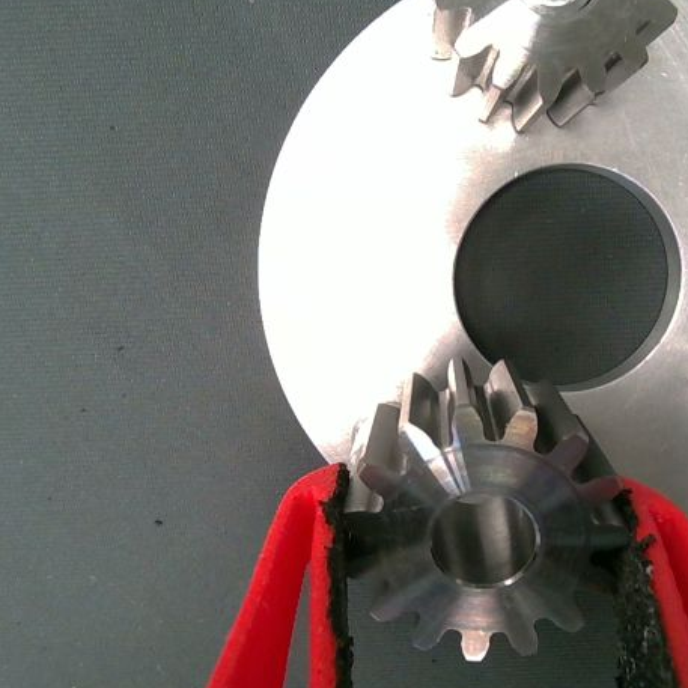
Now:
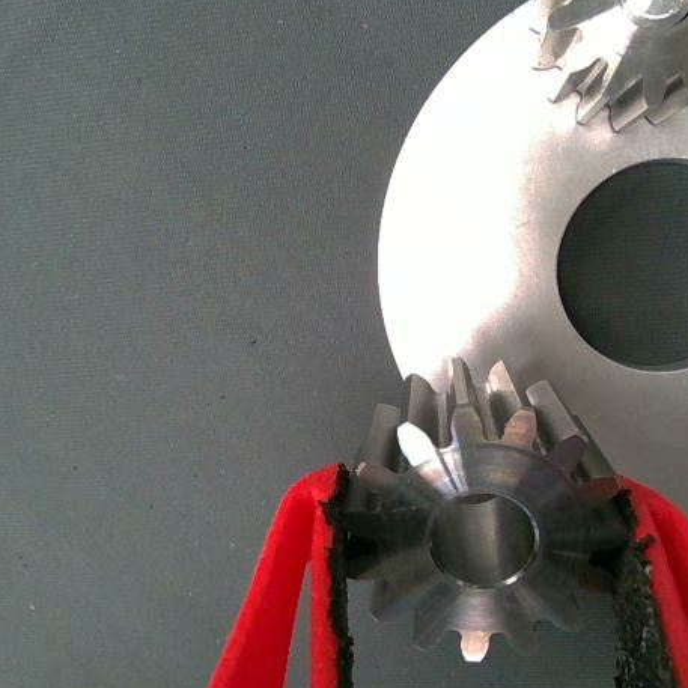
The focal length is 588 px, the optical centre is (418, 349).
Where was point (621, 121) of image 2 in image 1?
[521, 119]
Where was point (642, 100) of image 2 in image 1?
[537, 94]
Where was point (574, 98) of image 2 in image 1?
[476, 94]
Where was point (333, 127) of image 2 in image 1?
[213, 111]
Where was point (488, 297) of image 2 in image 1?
[379, 306]
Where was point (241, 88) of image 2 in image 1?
[108, 60]
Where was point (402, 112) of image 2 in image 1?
[291, 98]
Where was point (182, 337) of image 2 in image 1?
[37, 341]
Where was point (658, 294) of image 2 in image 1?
[563, 309]
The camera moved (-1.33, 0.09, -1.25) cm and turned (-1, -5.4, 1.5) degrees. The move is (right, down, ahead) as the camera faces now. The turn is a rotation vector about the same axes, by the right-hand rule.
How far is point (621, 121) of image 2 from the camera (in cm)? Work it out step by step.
Same point in image 1: (521, 119)
Lens distortion: small
With the camera's turn undone = (521, 119) rotated by (1, 5.4, -1.5) degrees = (574, 99)
Shift in x = 574 - 621 = -47 px
Pixels from centre = 574 - 418 = 156 px
Depth = (focal length × move right - pixels from centre × move ahead) / shift = (588 × (-1.33) - 156 × (-1.25)) / (-47) = (-782.04 - (-195)) / (-47) = -587.04 / (-47) = 12.5 cm
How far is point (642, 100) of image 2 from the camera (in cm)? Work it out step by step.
Same point in image 1: (537, 94)
Lens distortion: small
With the camera's turn undone = (537, 94) rotated by (1, 5.4, -1.5) degrees = (590, 72)
Shift in x = 590 - 642 = -52 px
Pixels from centre = 590 - 418 = 172 px
Depth = (focal length × move right - pixels from centre × move ahead) / shift = (588 × (-1.33) - 172 × (-1.25)) / (-52) = (-782.04 - (-215)) / (-52) = -567.04 / (-52) = 10.9 cm
